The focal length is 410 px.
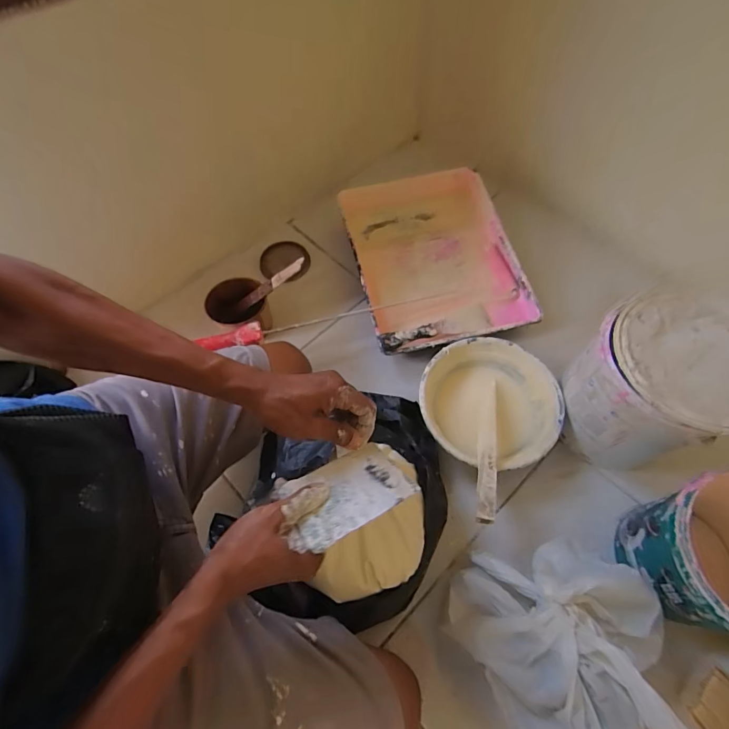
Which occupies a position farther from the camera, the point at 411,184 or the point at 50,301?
the point at 411,184

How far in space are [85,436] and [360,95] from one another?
2.924 ft

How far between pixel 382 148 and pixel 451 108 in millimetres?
184

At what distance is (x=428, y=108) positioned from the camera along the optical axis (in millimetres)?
904

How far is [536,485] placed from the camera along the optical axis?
0.60 m

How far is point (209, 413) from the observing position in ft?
1.63

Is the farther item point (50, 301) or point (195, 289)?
point (195, 289)

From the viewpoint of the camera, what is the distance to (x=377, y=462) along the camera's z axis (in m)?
0.40

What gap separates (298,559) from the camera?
12.84 inches

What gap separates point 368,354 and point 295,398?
37.1 cm

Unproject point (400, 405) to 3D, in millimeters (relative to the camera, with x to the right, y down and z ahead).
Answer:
(53, 61, 611)

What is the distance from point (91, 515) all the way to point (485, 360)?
55.6cm

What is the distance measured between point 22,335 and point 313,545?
0.27 meters

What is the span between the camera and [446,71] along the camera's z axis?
812mm

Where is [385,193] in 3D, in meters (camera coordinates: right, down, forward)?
(0.043, -0.343, 0.823)

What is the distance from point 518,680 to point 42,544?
43.6 centimetres

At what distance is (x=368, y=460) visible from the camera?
1.314ft

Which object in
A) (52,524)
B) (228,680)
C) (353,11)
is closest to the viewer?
(52,524)

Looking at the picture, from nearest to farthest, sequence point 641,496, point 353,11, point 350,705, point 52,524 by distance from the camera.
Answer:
point 52,524 → point 350,705 → point 641,496 → point 353,11

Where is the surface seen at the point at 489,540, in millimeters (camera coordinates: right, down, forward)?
(172, 242, 564)

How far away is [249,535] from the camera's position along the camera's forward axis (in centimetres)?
32.2

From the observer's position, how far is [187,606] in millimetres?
294

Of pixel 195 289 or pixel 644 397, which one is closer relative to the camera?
pixel 644 397
